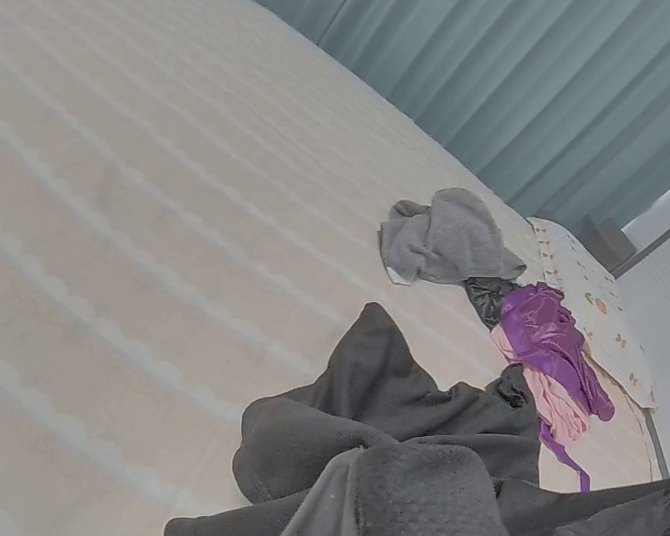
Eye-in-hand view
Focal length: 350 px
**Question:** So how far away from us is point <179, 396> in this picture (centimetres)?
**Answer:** about 24.5 cm

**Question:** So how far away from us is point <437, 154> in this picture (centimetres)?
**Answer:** about 111.7 cm

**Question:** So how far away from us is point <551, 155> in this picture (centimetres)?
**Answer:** about 138.3 cm

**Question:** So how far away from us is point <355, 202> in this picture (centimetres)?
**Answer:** about 56.9 cm

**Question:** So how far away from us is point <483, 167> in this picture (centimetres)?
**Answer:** about 152.6 cm

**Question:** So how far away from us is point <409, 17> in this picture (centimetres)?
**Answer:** about 131.4 cm

